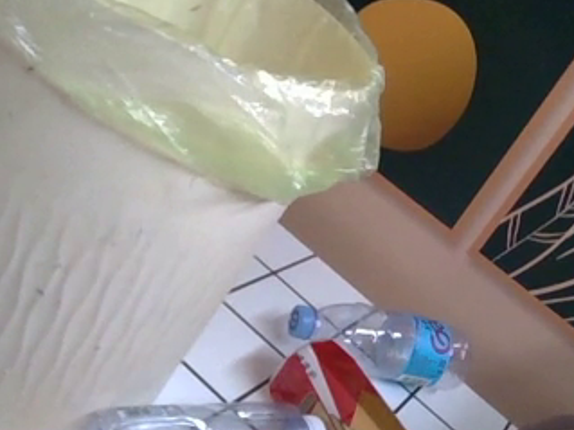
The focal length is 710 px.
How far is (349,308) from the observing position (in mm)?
701

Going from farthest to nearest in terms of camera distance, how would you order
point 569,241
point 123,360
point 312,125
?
1. point 569,241
2. point 123,360
3. point 312,125

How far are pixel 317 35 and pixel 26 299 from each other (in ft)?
0.869

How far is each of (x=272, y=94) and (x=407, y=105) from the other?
53.4cm

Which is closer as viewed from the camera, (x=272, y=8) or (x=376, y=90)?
(x=376, y=90)

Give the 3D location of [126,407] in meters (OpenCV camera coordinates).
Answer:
(-0.105, 0.128, 0.479)

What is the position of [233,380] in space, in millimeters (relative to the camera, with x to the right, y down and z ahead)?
(-45, 142, 613)

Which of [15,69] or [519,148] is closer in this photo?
[15,69]

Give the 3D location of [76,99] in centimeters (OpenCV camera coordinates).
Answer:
(-9.0, -4.9, 32.8)

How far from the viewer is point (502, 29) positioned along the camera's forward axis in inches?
30.47

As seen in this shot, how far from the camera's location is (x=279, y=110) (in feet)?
1.131

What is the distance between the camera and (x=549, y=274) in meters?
0.786

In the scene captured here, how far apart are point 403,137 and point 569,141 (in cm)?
19.5

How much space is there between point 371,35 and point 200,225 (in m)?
0.536

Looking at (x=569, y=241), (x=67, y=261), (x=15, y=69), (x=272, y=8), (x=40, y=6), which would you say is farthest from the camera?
(x=569, y=241)

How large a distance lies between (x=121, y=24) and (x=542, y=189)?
586 millimetres

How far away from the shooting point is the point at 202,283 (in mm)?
432

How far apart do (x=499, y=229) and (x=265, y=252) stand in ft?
0.892

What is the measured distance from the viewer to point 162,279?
40.7cm

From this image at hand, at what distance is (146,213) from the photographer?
1.215 ft

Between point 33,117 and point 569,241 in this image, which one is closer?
point 33,117

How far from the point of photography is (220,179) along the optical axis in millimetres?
363

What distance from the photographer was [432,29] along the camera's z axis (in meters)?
0.815
